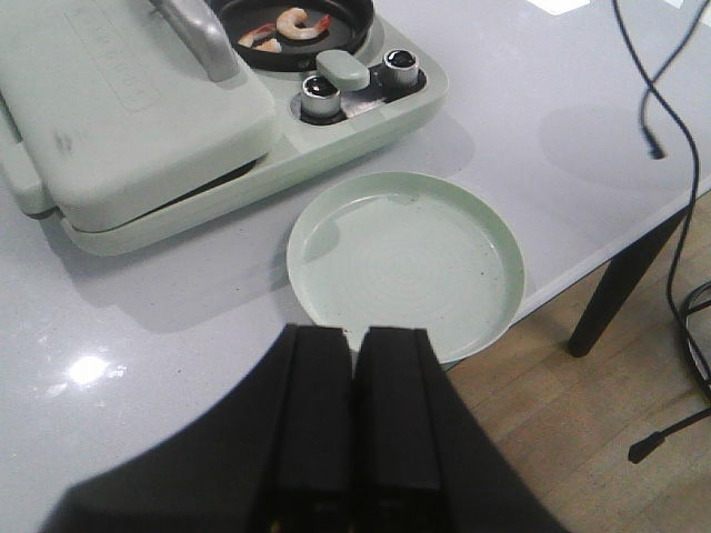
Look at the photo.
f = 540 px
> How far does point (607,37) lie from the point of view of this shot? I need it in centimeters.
67.8
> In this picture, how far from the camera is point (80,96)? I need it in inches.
15.4
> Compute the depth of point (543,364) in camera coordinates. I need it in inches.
49.6
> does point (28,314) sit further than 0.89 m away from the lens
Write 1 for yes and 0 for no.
0
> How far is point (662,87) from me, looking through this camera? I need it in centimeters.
62.1
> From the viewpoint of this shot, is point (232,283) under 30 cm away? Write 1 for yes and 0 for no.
0
